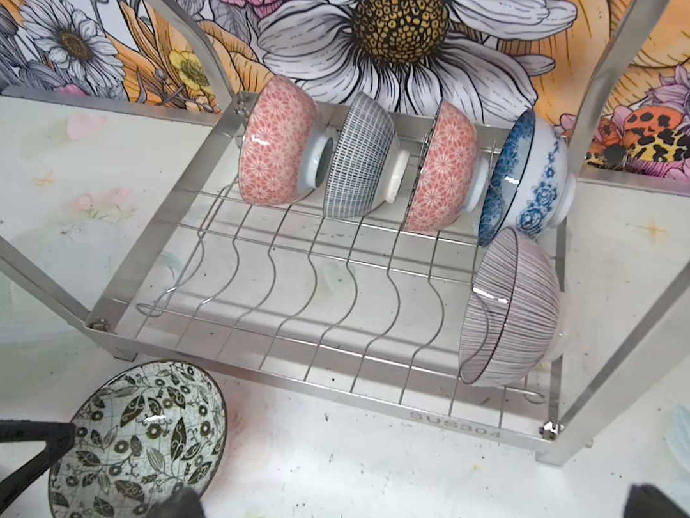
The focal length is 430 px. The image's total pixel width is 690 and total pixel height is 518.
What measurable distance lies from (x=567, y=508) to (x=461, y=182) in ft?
0.81

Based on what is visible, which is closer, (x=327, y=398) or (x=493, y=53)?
(x=327, y=398)

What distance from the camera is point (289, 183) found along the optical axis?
404mm

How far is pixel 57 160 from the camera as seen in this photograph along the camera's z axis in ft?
1.97

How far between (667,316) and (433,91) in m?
0.40

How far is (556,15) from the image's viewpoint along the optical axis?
1.237 feet

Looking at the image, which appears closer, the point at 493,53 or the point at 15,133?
the point at 493,53

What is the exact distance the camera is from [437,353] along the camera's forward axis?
37.7 cm

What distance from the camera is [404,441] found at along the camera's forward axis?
34.3 cm

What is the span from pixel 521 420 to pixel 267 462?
0.21 m

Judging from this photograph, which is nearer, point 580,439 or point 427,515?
point 580,439

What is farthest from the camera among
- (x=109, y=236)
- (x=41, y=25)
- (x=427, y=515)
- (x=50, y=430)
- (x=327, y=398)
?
(x=41, y=25)

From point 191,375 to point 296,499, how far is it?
4.72 inches

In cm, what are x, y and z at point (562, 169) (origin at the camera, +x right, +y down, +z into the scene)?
(17.2, -6.5, 31.4)

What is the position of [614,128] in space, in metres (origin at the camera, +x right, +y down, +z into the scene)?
(0.302, -0.136, 0.437)

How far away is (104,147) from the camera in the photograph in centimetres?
60.4

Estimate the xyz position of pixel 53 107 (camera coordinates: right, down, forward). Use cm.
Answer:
(-39.0, -19.5, 66.7)

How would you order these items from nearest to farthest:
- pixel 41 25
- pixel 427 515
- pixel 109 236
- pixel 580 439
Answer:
pixel 580 439, pixel 427 515, pixel 109 236, pixel 41 25

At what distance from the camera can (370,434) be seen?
352 millimetres

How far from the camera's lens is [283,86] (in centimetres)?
39.0

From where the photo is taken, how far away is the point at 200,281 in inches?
18.29

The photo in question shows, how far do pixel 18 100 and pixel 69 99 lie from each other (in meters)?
0.06
